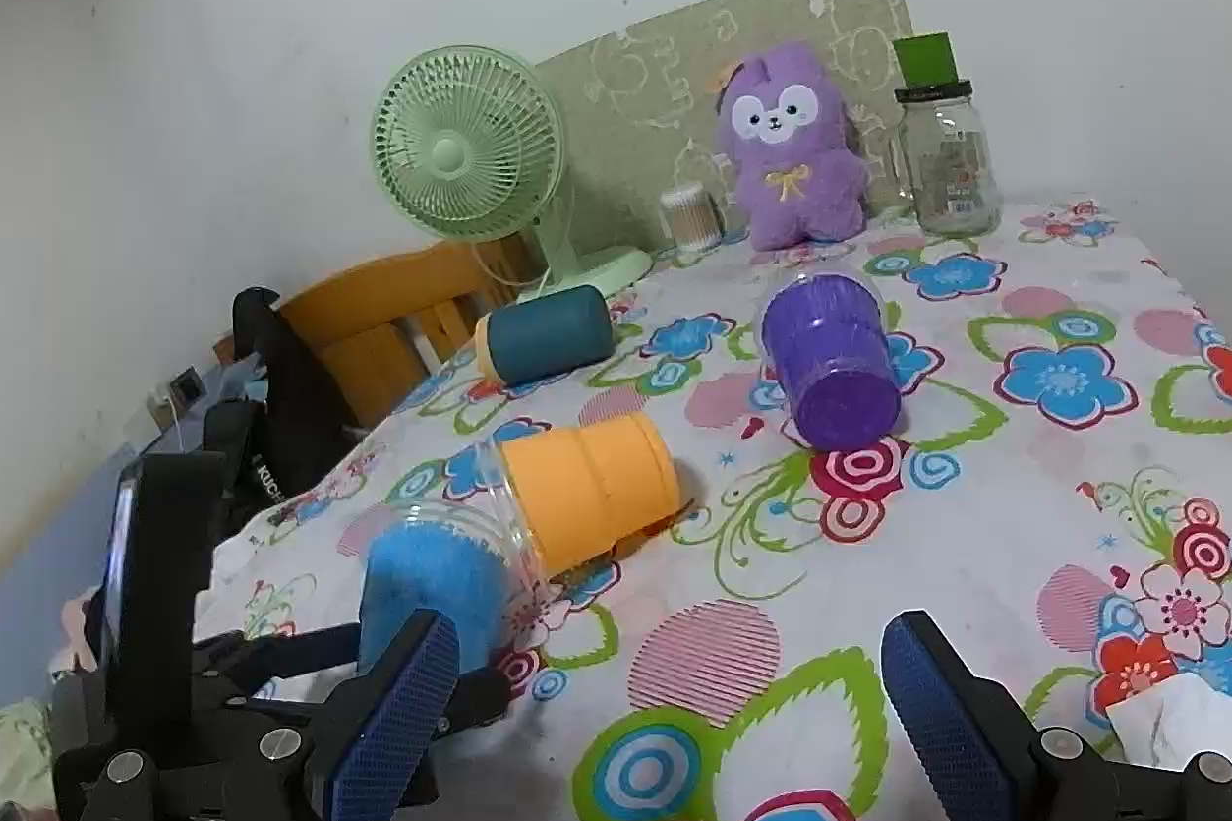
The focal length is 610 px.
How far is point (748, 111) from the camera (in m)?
0.540
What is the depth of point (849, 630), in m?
0.206
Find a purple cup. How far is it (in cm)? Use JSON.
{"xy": [823, 338], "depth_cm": 27.6}
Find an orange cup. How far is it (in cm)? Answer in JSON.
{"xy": [594, 485], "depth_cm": 25.6}
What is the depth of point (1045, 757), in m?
0.066
